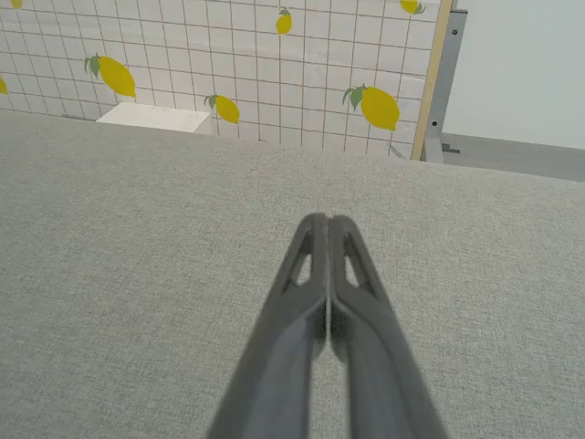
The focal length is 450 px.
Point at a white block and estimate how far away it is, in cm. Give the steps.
Position in the image: (142, 112)
Opposite edges: (108, 111), (212, 123)
Size in pixels = sqrt((212 - 108)**2 + (123 - 111)**2) = 105 px
True size ~ 23.2 cm
Depth = focal length * true size / size in pixels = 450 * 23.2 / 105 = 99.4 cm
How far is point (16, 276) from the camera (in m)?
0.28
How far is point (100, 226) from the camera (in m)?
0.33
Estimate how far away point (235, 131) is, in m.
1.00
